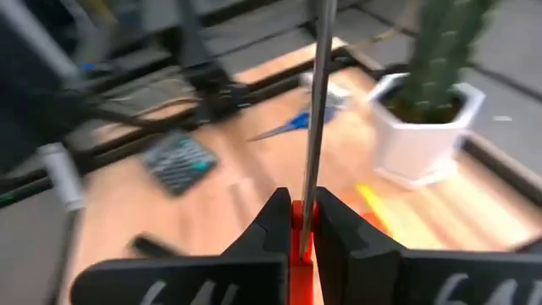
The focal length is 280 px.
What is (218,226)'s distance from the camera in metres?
0.48

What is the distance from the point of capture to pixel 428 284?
36 mm

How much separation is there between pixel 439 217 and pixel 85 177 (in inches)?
29.74

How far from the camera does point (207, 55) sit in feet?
1.96

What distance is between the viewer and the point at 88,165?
0.66m

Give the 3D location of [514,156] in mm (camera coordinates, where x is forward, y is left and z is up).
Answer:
(445, -391, -7)

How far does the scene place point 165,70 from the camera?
0.95 m

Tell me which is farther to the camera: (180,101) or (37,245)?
(180,101)

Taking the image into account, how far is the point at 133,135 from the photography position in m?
0.70

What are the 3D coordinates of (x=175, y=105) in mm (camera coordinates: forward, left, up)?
(788, 290, 135)

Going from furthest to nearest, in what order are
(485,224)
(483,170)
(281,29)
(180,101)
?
(281,29) → (180,101) → (483,170) → (485,224)

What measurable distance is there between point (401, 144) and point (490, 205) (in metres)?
0.17

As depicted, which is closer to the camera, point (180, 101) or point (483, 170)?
point (483, 170)

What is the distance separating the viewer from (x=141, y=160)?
60.1 centimetres

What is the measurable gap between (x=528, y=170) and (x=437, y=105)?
212 mm

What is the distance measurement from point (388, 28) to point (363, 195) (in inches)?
99.57

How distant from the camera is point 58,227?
56.8 centimetres
